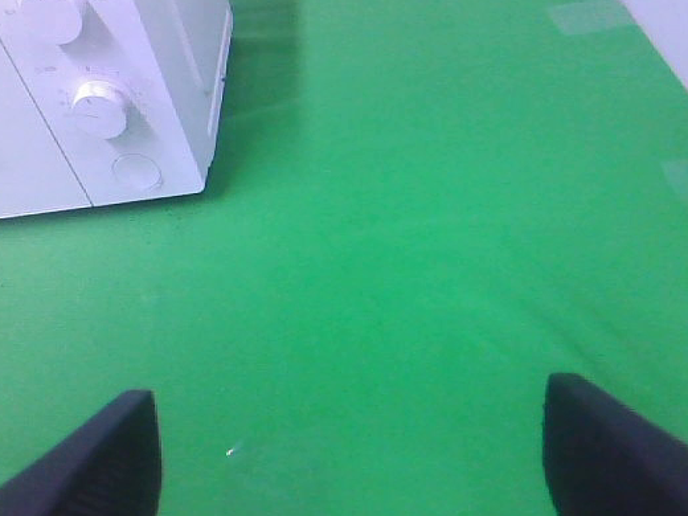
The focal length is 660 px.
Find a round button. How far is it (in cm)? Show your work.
Position in the image: (134, 171)
Endpoints: (113, 172), (160, 172)
Size in the image = 160 − 113 = 47 px
Actual size ≈ 3.5 cm
Depth = focal length × actual size ÷ size in the image = 660 × 3.5 ÷ 47 = 49.1 cm
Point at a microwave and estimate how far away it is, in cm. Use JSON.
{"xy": [72, 73], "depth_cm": 44.4}
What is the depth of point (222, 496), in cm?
36.9
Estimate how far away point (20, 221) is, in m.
0.55
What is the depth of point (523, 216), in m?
0.49
